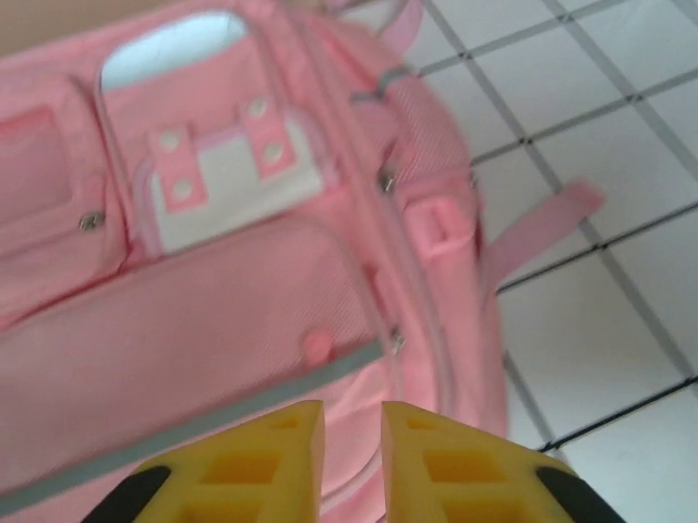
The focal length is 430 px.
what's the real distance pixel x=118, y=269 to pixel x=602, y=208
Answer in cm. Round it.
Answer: 33 cm.
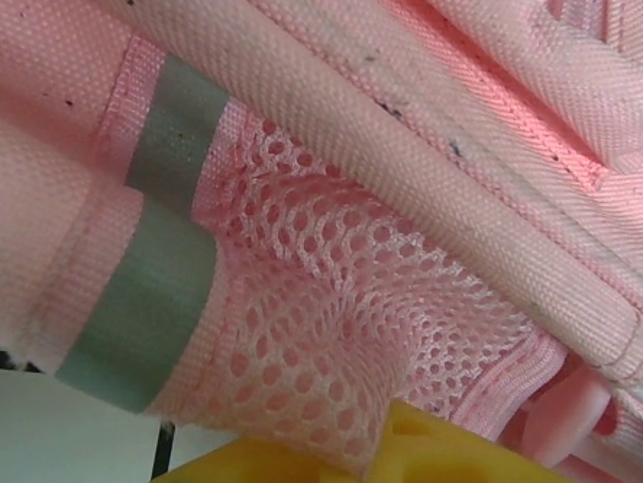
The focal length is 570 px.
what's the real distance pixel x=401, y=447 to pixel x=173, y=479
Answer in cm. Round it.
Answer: 3 cm.
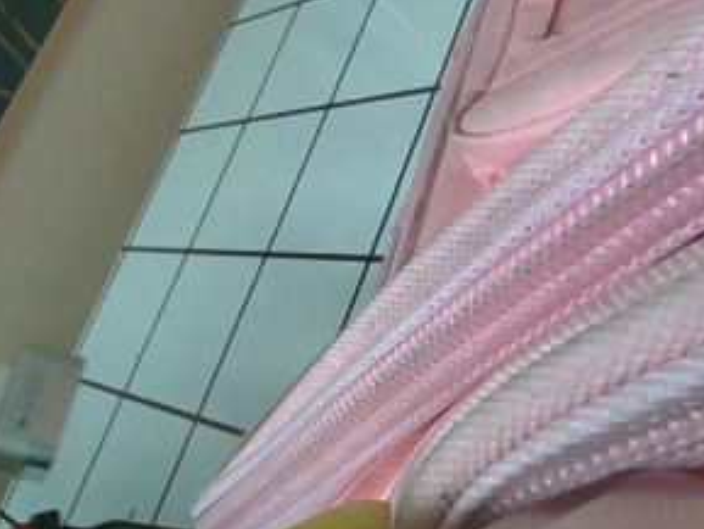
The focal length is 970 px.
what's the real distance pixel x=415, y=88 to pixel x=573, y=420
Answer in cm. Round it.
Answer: 45 cm.
